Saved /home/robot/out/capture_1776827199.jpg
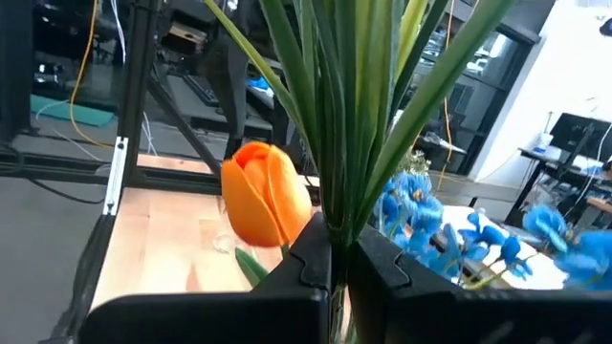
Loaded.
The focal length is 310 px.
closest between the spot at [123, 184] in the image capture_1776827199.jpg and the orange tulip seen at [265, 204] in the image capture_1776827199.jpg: orange tulip seen at [265, 204] in the image capture_1776827199.jpg
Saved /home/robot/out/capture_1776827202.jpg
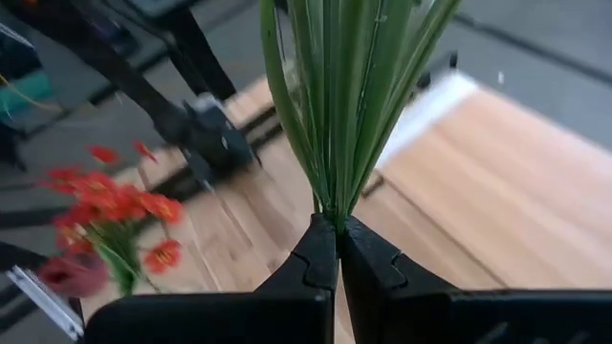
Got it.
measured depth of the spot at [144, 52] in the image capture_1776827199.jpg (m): 0.55
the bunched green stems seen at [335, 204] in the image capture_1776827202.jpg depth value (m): 0.11
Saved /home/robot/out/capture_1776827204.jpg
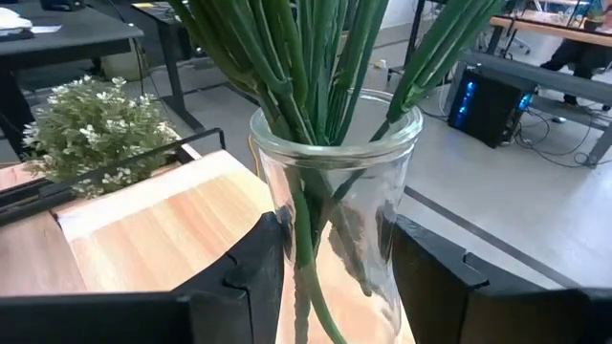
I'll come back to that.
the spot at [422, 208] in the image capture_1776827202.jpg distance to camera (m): 0.51
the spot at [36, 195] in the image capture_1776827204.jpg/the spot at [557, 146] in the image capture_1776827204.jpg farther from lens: spot at [557, 146] in the image capture_1776827204.jpg
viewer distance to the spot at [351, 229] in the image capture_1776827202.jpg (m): 0.09
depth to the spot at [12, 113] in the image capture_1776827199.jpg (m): 2.14
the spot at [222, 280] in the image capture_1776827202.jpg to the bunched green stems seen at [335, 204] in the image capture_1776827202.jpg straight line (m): 0.47
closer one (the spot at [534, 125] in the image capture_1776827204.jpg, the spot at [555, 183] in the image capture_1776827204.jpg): spot at [555, 183] in the image capture_1776827204.jpg
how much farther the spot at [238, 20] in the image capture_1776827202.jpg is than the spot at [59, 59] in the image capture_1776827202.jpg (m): 1.59
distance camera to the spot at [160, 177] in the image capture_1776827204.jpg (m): 0.37
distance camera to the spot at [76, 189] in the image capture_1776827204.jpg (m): 0.39
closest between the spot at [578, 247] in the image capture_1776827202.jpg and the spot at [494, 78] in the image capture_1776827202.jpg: spot at [578, 247] in the image capture_1776827202.jpg
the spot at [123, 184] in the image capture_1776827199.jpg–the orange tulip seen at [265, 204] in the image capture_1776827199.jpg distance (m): 0.61
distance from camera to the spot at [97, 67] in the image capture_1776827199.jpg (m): 2.97
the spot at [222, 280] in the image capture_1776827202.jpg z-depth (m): 0.52
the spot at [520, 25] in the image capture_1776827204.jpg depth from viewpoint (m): 2.15
